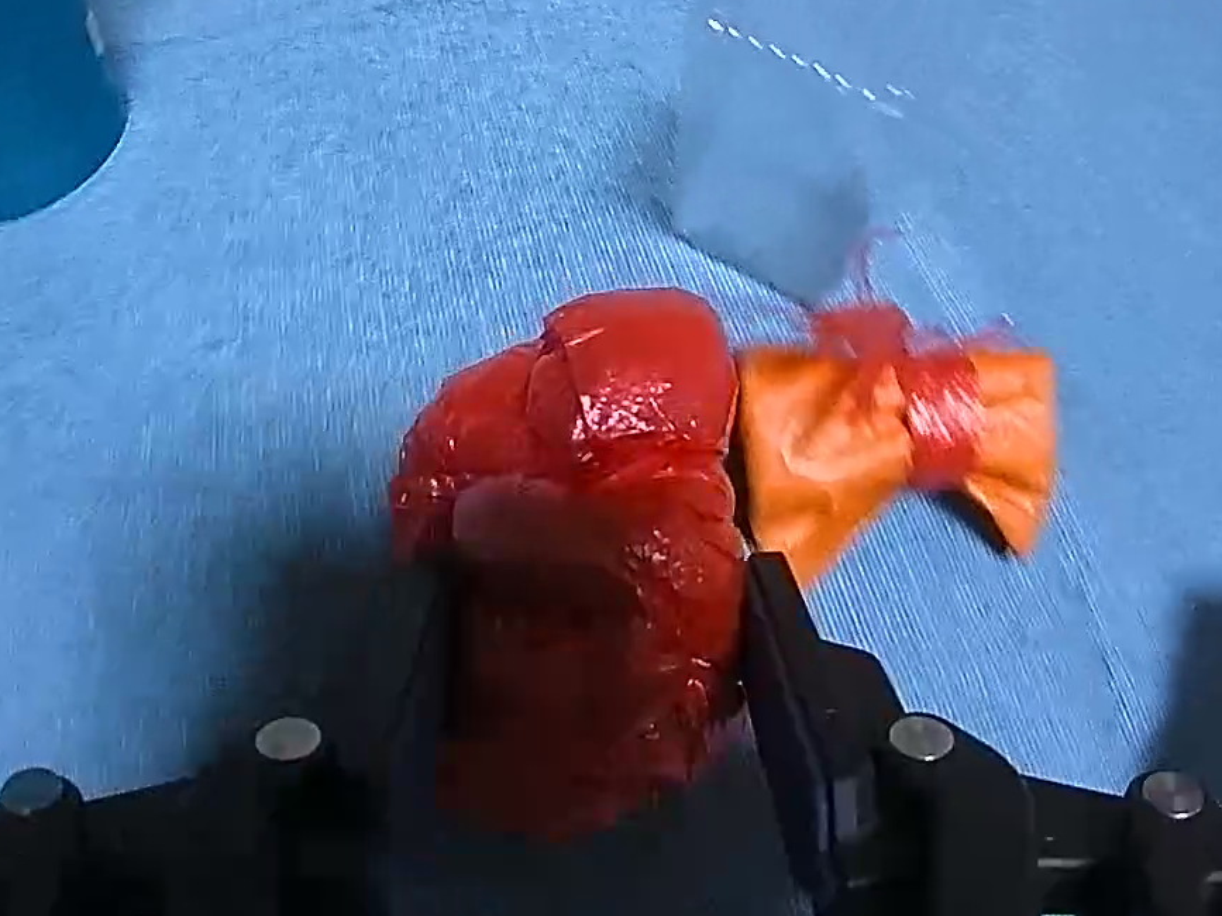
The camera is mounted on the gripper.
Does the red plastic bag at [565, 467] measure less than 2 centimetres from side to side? no
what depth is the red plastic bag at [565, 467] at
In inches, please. 4.4 inches
